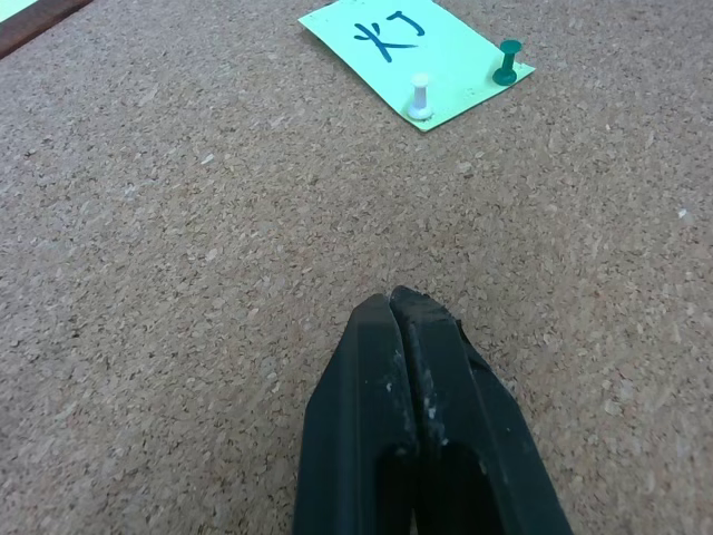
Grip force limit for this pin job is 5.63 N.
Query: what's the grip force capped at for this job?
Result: It's capped at 5.63 N.
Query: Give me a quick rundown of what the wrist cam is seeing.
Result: The view is mostly a speckled brown cork surface, with dark gripper fingers coming in from the bottom and their tips together. Near the top there's a light green paper note with dark handwriting, plus a white and a green pushpin at its near edge. A strip of reddish-brown edging shows in the top left corner.
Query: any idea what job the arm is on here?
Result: It looks like something to do with pinning or unpinning notes on a cork board, though the exact step isn't clear.
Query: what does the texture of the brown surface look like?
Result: It's speckled and grainy, like pressed cork.
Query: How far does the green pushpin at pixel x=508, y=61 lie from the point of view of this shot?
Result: Roughly 5.6 inches from the viewpoint.
